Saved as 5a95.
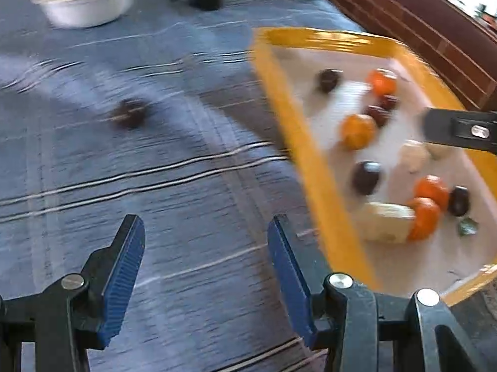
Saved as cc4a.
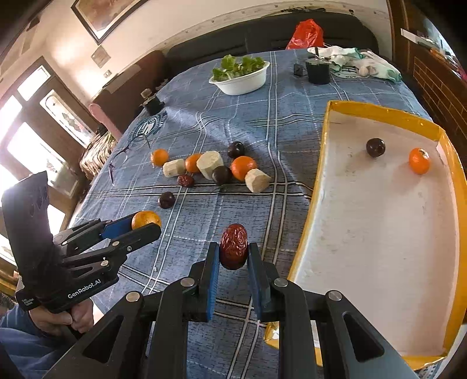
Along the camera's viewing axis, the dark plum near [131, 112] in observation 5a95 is 0.257 meters out.
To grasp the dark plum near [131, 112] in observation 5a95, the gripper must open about 0.037 meters.
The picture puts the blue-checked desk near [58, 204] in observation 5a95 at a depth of 0.208 meters.
